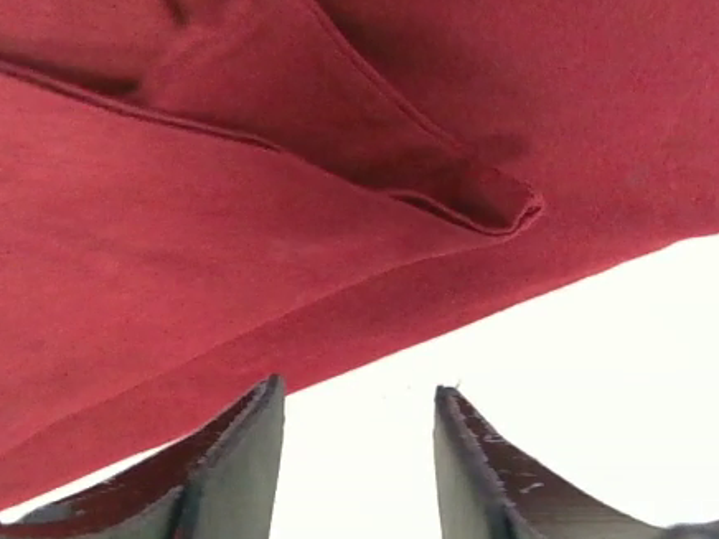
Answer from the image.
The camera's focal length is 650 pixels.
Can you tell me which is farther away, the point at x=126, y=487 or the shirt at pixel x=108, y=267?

the shirt at pixel x=108, y=267

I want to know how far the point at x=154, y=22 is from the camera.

161 millimetres

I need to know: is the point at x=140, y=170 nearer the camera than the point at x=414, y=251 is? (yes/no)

yes

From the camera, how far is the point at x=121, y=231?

184 millimetres

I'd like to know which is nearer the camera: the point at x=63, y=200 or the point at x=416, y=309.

the point at x=63, y=200

